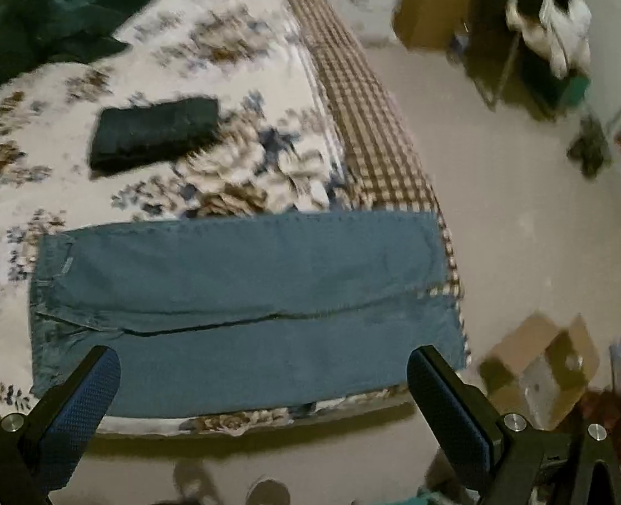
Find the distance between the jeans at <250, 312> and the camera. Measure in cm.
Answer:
about 53 cm
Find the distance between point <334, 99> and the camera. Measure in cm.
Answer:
about 73 cm
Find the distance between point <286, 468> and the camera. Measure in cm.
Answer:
about 82 cm
